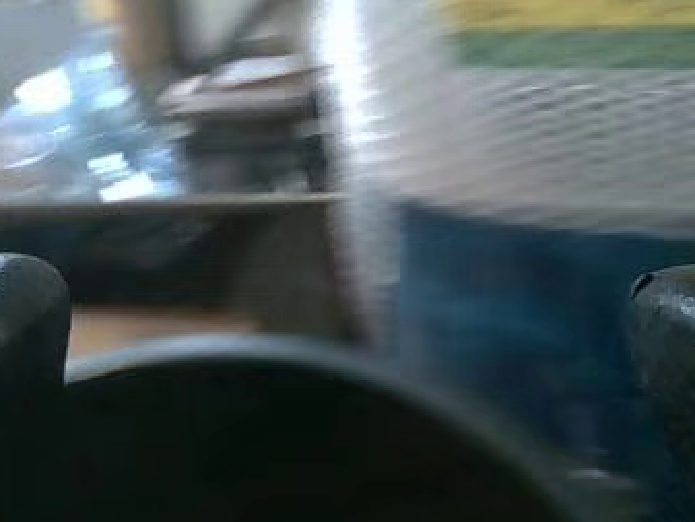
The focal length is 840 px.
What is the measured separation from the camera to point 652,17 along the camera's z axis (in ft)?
0.77

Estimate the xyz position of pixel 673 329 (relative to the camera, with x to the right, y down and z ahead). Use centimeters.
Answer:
(3.6, 0.7, 9.6)

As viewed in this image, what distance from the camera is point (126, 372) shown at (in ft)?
0.88

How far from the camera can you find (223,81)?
48.2 cm

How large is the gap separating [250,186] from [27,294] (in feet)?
1.36

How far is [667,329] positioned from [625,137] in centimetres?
18.1

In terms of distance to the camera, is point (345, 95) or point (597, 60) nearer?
point (597, 60)

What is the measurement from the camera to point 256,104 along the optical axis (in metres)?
0.48

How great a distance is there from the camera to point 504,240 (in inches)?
12.64

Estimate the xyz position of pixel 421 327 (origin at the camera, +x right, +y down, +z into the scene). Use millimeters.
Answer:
(35, 31, 407)

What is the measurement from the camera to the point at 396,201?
36.3 centimetres

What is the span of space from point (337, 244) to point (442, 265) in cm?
12.8

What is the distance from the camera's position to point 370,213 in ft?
1.33

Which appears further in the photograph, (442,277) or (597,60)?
(442,277)

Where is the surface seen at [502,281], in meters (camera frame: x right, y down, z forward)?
(0.060, 0.008, 0.337)

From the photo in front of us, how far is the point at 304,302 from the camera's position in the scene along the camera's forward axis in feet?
1.64

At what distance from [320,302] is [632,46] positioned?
0.28m

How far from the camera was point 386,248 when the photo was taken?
41.2 centimetres

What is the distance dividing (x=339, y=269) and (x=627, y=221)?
22.1 cm

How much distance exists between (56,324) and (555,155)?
21.5cm
